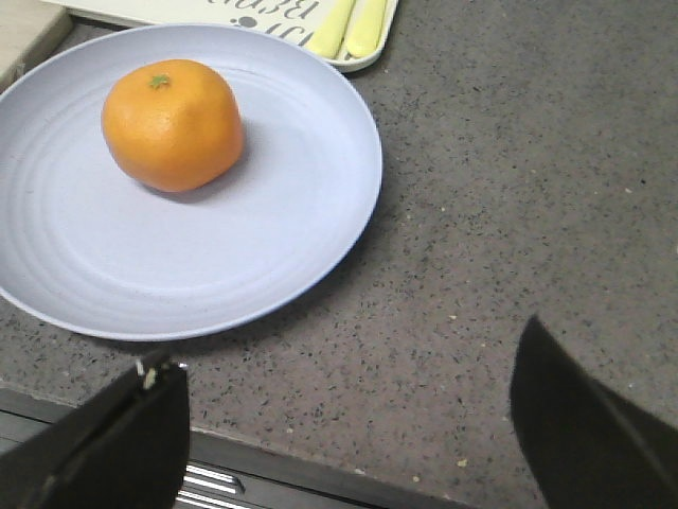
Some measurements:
How much further along its pointing direction must the tool tip go to reach the level of the cutting board at <34, 25>?
Options: 628 millimeters | 290 millimeters
290 millimeters
Is the target, the cutting board at <34, 25>, left or right of where the fingers are?
Options: left | right
left
